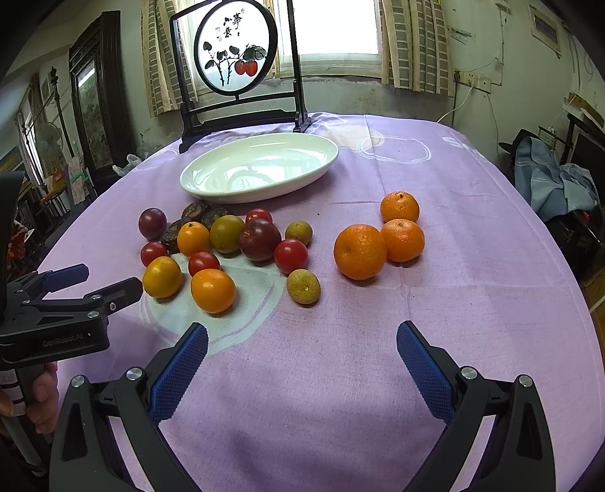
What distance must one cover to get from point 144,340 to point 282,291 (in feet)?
0.438

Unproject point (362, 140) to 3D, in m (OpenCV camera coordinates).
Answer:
(0.122, -0.220, 0.441)

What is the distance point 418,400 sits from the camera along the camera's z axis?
111 mm

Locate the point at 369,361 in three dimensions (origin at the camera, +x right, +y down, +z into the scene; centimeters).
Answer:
(4.5, 7.6, 13.8)

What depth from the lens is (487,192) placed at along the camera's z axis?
0.276 m

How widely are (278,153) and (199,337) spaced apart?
0.381m

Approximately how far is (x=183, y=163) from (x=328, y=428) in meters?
0.543

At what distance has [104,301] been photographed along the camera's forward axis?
0.101 metres

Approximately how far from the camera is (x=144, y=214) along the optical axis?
9.98 inches

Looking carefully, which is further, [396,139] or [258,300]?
[396,139]

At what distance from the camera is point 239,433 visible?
10.7 centimetres

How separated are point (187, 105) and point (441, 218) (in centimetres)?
69.7

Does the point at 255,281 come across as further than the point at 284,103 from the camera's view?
No

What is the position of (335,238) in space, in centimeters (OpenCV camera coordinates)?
(3.3, -0.7, 23.6)

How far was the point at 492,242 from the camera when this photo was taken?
20.1 cm

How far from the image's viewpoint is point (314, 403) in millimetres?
121

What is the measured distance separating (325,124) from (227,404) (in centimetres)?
61.3

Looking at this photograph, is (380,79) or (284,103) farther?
(284,103)

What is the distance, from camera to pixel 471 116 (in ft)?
2.691

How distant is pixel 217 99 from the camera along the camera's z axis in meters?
1.071

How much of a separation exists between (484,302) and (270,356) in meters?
0.181

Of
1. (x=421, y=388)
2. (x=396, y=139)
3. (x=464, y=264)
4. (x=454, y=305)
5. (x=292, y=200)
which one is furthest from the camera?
(x=396, y=139)

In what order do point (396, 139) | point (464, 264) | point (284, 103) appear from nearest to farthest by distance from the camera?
point (464, 264) → point (396, 139) → point (284, 103)
